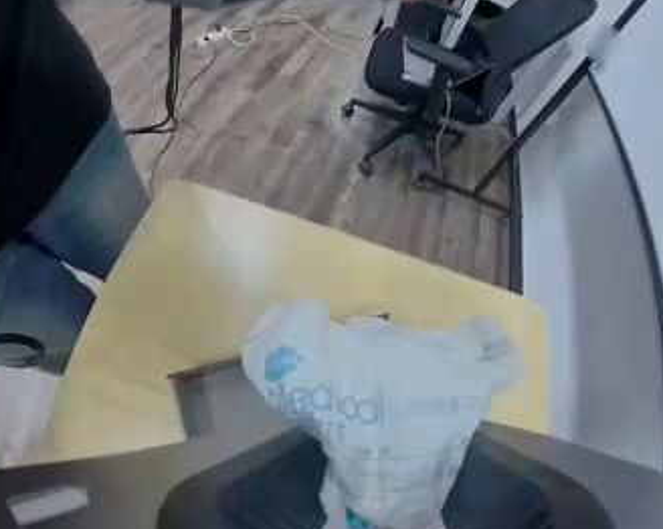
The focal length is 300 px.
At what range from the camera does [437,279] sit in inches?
16.10

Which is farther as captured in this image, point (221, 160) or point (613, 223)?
point (221, 160)

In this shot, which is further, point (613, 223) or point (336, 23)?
point (336, 23)

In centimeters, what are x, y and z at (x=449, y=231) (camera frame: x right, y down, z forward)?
(55.1, -16.2, 135.5)

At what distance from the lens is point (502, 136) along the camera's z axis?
5.837ft

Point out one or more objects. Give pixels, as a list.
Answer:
- packet [370,408]

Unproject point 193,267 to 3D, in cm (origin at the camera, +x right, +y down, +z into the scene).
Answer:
(-16.9, 0.3, 36.8)

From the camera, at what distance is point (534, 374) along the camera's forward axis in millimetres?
370

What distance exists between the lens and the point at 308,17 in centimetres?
206.1

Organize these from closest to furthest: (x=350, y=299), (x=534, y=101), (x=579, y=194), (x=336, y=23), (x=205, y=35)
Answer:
(x=350, y=299) → (x=579, y=194) → (x=534, y=101) → (x=205, y=35) → (x=336, y=23)

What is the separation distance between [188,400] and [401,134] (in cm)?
146.9

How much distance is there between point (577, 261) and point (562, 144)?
65.2 cm

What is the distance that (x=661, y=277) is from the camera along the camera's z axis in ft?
1.088

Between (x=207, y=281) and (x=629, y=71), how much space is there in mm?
1021

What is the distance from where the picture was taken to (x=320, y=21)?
2055mm

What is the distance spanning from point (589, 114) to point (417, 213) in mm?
932

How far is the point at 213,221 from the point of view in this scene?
396mm

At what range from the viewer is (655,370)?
47.1cm
